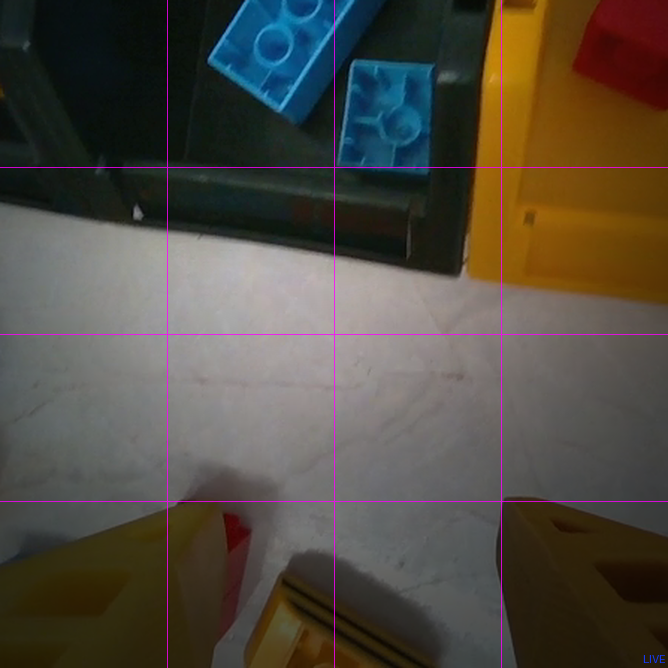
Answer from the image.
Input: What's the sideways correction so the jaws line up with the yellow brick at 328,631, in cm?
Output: left 0.9
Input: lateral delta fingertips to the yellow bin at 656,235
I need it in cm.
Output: right 7.3
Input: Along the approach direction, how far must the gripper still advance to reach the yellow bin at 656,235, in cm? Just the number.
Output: 6.8
